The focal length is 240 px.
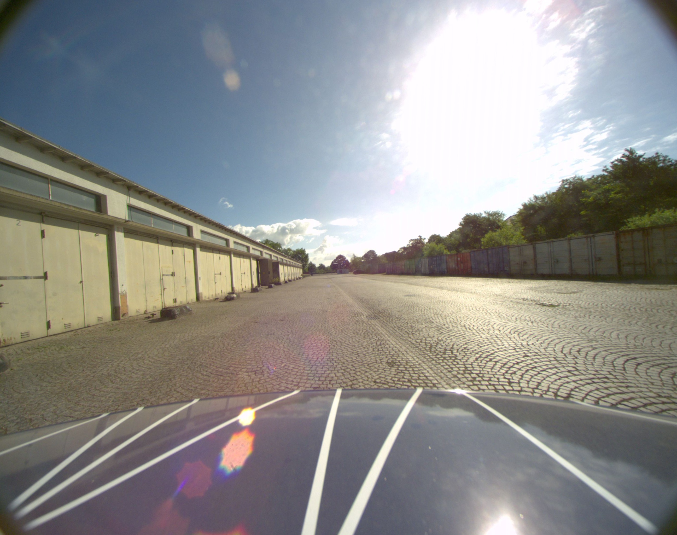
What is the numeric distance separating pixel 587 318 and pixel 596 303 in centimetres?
250

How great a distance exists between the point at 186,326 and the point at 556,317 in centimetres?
1181

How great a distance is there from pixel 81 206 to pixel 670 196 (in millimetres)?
46037

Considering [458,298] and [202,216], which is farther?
[202,216]

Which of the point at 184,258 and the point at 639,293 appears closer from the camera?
the point at 639,293

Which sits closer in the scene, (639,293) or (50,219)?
(50,219)

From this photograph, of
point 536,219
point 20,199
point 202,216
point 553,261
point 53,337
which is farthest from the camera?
point 536,219

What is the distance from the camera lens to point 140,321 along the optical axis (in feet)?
31.5

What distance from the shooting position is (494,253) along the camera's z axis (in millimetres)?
22090

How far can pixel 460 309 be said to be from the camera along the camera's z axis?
8894 millimetres

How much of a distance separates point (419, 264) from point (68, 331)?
38.1m

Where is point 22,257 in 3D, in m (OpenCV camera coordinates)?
(-8.62, -0.35, 6.45)

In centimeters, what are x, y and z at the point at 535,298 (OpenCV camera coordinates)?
(852, 122, 1037)

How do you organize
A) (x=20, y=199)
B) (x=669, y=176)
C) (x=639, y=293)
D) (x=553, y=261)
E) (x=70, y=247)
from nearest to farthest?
(x=20, y=199), (x=70, y=247), (x=639, y=293), (x=553, y=261), (x=669, y=176)

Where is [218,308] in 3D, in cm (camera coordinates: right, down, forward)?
(-650, 204, 1273)

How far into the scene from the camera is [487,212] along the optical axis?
57.5 m

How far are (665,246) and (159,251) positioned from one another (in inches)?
963

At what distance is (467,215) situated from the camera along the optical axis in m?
56.9

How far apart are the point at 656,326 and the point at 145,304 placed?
17.0m

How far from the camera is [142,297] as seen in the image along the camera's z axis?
10.6 m

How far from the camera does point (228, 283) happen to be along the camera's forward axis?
20.3 meters

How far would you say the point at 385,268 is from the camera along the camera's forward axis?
213 ft

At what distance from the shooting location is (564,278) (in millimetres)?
15950
